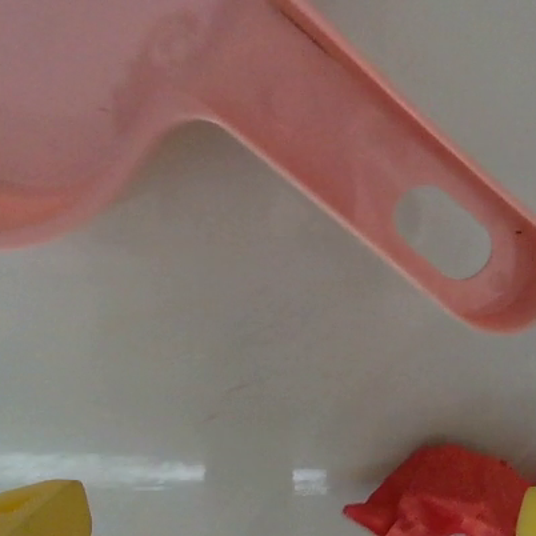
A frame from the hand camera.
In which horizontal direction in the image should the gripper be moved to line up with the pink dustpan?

left

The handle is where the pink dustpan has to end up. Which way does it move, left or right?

right

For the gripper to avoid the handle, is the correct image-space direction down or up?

down

